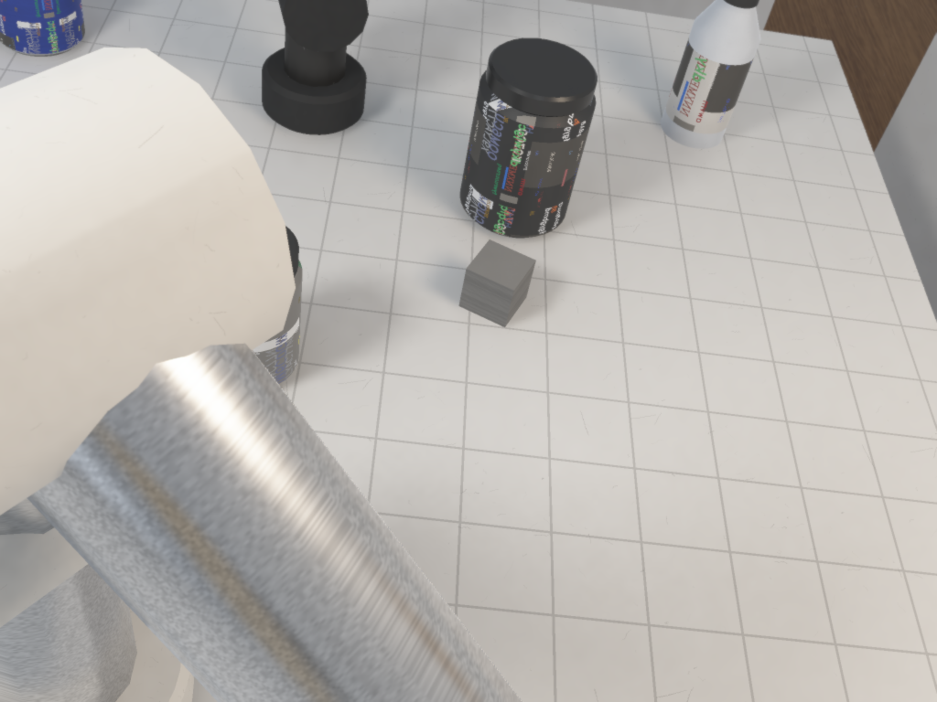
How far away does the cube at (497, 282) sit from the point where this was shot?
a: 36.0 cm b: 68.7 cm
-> b
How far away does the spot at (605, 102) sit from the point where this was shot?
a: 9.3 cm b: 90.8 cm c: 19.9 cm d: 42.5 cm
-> b
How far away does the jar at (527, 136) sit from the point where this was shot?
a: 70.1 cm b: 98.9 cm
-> a
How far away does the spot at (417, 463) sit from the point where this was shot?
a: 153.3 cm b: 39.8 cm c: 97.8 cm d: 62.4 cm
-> d
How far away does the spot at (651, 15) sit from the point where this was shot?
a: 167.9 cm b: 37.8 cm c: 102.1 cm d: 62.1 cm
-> c
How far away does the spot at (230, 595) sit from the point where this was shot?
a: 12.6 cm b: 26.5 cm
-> b
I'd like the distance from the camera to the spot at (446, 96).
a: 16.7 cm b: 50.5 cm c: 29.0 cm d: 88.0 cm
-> d
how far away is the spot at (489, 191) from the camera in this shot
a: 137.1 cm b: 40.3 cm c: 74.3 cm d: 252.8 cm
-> c
